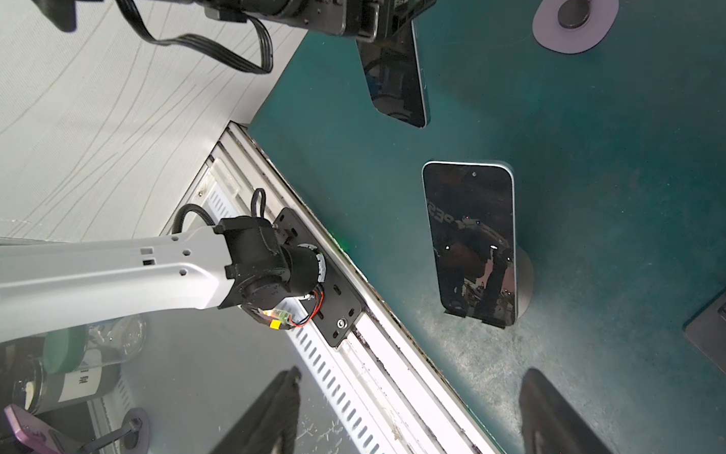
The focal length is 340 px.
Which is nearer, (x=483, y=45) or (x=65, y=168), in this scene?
(x=483, y=45)

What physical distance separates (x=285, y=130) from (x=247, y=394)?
0.376 metres

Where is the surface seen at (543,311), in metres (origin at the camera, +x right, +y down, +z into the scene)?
(0.183, 0.079, 0.333)

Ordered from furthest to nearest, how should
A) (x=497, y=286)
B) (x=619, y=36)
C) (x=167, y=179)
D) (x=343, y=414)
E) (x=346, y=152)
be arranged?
(x=167, y=179) → (x=346, y=152) → (x=343, y=414) → (x=619, y=36) → (x=497, y=286)

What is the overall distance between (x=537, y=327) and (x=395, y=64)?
0.893 ft

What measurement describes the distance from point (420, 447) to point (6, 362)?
73.7 cm

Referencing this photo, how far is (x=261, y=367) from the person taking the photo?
53.6 cm

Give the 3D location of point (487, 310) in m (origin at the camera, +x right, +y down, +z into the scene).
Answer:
(0.111, 0.068, 0.297)

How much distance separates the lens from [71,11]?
0.473ft

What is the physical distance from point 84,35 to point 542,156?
1.883 ft

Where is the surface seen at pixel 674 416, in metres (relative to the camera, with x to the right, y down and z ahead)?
(0.261, 0.149, 0.269)

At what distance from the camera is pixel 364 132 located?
1.588ft

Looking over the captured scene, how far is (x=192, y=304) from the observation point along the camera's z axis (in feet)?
1.154

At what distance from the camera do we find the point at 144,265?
322 millimetres

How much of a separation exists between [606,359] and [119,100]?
680 mm

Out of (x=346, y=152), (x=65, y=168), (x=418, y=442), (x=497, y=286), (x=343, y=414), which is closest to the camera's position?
(x=497, y=286)

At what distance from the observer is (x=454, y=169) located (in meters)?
0.245

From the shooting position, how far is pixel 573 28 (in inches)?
13.17

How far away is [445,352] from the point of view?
386 millimetres

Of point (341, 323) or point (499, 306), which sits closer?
point (499, 306)

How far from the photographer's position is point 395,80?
28.2cm

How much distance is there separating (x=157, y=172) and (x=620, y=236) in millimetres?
696

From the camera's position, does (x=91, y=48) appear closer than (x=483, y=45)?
No
